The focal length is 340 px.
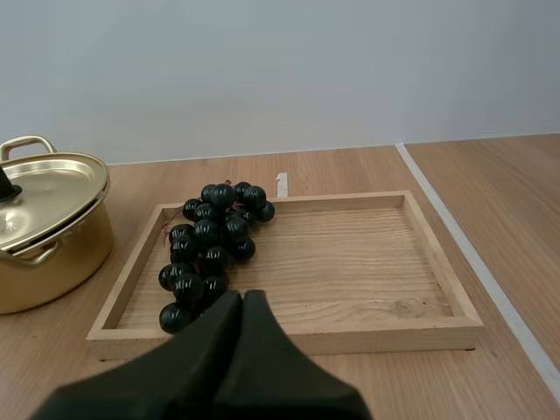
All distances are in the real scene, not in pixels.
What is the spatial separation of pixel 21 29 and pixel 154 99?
0.512 feet

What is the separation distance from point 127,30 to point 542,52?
49.1 centimetres

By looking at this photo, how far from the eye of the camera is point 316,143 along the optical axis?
18.64 inches

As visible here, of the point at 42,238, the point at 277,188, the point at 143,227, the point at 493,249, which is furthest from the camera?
the point at 277,188

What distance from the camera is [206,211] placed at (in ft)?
0.90

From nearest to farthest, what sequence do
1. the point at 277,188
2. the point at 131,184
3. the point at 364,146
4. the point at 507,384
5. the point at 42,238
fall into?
the point at 507,384 → the point at 42,238 → the point at 277,188 → the point at 131,184 → the point at 364,146

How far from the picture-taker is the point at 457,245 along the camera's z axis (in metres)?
0.30

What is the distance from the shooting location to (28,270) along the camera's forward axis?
0.25 m

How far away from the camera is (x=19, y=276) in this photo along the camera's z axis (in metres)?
0.25

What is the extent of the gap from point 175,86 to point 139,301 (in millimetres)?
279

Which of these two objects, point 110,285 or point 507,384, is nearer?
point 507,384

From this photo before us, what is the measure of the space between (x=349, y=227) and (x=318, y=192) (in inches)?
3.27

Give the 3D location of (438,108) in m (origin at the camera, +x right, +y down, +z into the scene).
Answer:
(0.206, -0.138, 0.444)

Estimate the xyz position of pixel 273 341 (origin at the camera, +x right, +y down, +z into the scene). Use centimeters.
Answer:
(-0.2, 3.0, 8.0)

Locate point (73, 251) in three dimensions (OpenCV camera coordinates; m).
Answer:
(-0.171, 0.031, 0.276)

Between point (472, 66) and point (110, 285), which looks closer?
point (110, 285)

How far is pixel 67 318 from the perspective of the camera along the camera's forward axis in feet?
0.90

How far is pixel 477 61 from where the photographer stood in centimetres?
40.9

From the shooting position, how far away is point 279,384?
5.5cm

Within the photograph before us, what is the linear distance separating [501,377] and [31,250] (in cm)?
32.5

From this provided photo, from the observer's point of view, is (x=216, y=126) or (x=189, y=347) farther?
(x=216, y=126)

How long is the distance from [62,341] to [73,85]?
325mm

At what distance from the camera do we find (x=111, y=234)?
13.26 inches
